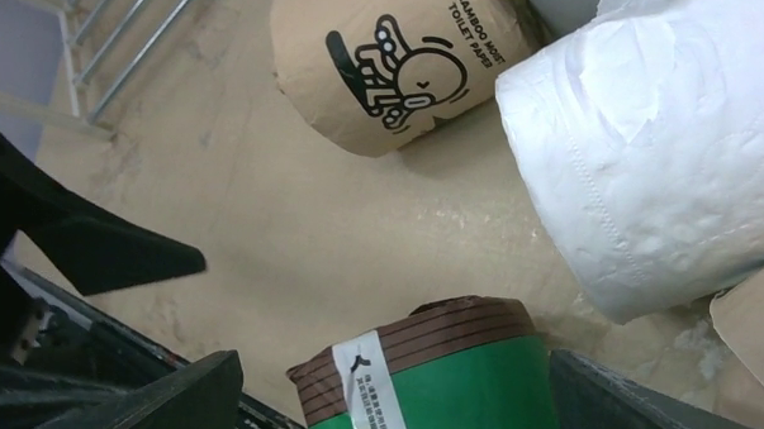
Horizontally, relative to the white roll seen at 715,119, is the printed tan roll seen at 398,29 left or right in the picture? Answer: Left.
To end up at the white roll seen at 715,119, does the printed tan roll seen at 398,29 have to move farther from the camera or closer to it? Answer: Closer.
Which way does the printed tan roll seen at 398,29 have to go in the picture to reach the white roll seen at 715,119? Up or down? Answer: Down.
